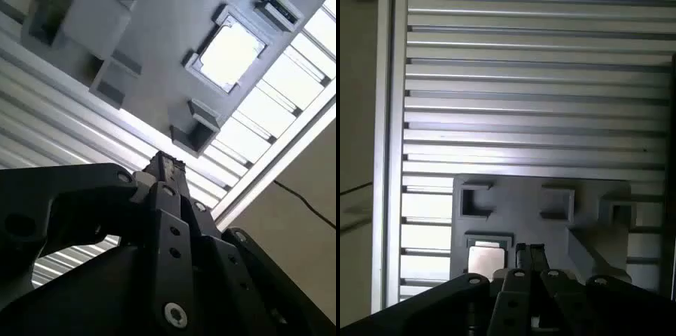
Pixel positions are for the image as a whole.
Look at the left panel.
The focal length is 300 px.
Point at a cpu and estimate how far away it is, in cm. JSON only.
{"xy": [231, 55], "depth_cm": 27.8}
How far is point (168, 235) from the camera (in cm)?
8.8
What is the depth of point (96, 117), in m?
0.329
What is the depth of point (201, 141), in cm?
30.6
